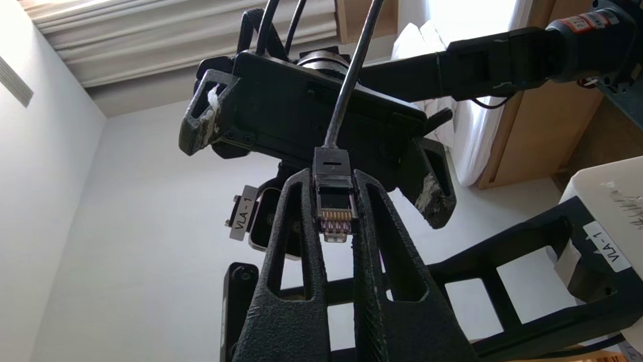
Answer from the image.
estimated 3D distance, the point at (77, 98) to the point at (140, 133) ... 0.45 metres.
distance from the point at (533, 135) to the point at (161, 124) ... 2.23 metres.
camera proximity the point at (369, 149) vs the point at (161, 124) ... The point at (369, 149).
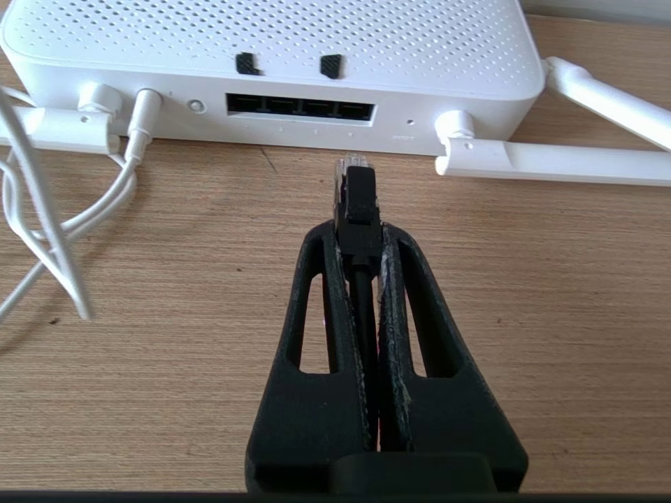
estimated 3D distance, the point at (206, 244) to the bench at pixel (569, 314) ... 0.13 metres.
distance from the point at (9, 304) to the point at (18, 184) ... 0.04 metres.
camera proximity the bench at pixel (569, 314) vs the point at (498, 451) ... The point at (498, 451).
